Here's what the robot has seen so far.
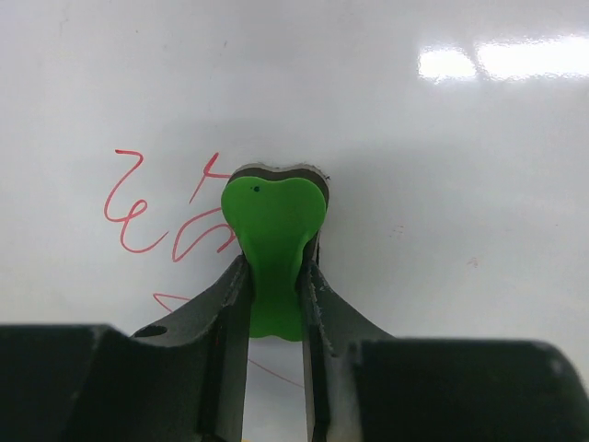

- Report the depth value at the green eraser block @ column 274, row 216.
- 12.4 centimetres
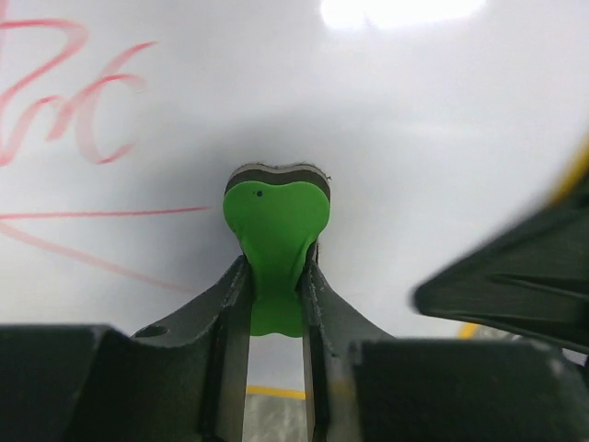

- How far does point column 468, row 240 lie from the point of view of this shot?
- 15.1 centimetres
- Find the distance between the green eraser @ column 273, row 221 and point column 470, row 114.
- 7.9 centimetres
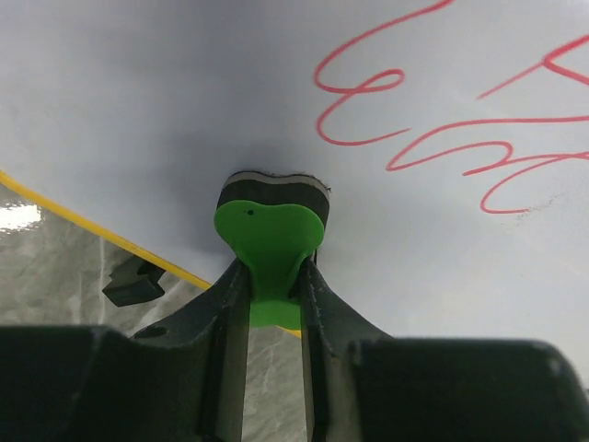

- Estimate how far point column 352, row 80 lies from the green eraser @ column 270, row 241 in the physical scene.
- 5.9 centimetres
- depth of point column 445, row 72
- 10.5 centimetres
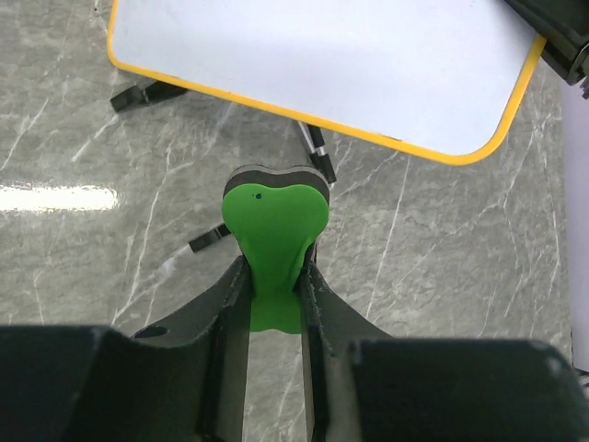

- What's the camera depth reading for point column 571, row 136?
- 69.2 centimetres
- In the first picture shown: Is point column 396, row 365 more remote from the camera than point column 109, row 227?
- No
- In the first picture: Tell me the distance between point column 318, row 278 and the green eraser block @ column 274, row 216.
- 2.6 centimetres
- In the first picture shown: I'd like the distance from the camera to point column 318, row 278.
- 12.5 centimetres
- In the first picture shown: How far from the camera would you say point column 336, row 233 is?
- 15.3 centimetres
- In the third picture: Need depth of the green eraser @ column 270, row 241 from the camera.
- 12.7 centimetres
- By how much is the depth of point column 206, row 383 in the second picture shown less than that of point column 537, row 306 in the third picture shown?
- 9.5 centimetres
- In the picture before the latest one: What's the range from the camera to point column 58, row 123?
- 12.5 centimetres
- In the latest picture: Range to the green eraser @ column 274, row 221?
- 12.5 centimetres
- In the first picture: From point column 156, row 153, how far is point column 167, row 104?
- 2.0 centimetres
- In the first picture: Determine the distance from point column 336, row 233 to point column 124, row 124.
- 9.6 centimetres
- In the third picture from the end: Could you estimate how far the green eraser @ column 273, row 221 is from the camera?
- 12.3 centimetres
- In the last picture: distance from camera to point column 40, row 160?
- 31.5 centimetres
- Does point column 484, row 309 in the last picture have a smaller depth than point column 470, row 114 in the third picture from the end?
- No
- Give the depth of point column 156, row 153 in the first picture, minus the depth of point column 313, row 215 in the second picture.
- 2.3 centimetres
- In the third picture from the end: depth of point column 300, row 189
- 12.0 centimetres
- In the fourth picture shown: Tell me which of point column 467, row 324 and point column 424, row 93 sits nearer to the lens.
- Point column 424, row 93
